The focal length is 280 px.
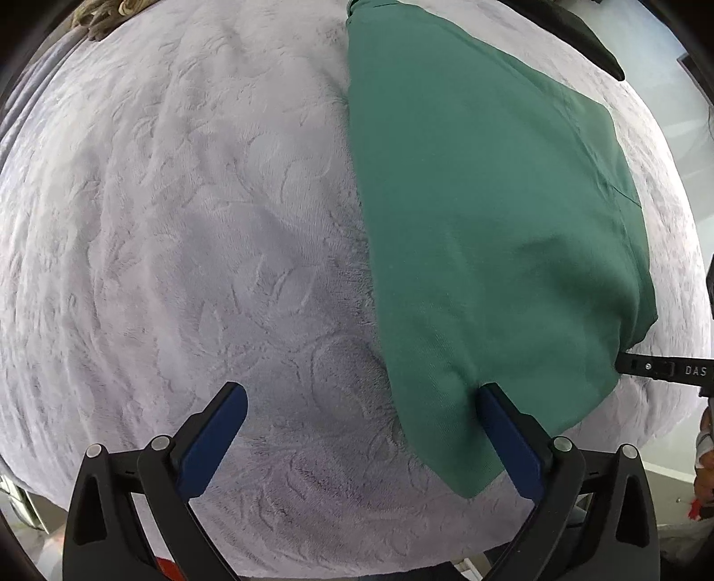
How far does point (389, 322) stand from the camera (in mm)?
116

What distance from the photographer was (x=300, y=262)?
13.6 centimetres

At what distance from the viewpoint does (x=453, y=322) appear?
0.363ft

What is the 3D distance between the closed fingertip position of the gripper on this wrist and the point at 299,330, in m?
0.04

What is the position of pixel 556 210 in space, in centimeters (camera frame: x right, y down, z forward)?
(10.6, -5.0, 11.3)

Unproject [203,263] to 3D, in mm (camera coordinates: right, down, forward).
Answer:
(-83, -22, 130)

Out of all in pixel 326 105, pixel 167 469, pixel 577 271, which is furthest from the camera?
pixel 326 105

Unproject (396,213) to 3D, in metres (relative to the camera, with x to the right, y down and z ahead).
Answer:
(0.017, -0.041, 0.119)

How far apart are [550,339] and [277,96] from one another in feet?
0.76

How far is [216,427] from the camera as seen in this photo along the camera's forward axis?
8.0 cm

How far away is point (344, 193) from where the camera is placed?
0.14 metres

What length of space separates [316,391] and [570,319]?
0.454ft

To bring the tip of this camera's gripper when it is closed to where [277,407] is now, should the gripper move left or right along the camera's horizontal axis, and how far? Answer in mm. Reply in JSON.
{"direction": "left", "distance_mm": 40}

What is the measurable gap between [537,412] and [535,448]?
6.3cm

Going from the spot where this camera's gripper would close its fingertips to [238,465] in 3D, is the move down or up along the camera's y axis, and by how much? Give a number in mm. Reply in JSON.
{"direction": "down", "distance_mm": 50}

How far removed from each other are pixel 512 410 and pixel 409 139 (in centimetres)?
12.9

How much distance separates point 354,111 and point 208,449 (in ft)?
0.58

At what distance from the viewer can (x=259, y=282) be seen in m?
0.13

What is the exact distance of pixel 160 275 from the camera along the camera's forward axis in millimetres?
126

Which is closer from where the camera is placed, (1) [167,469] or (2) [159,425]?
(1) [167,469]

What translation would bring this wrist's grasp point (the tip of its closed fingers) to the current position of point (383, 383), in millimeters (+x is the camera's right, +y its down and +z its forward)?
(13, 4, 2)

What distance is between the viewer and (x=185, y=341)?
4.82 inches

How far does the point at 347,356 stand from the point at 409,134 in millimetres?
116

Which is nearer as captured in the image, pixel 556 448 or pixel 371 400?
pixel 556 448

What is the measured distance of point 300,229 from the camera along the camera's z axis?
0.14 metres

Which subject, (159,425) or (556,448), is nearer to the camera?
(556,448)

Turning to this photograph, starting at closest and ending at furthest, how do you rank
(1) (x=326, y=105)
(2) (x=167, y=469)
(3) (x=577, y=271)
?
(2) (x=167, y=469)
(3) (x=577, y=271)
(1) (x=326, y=105)
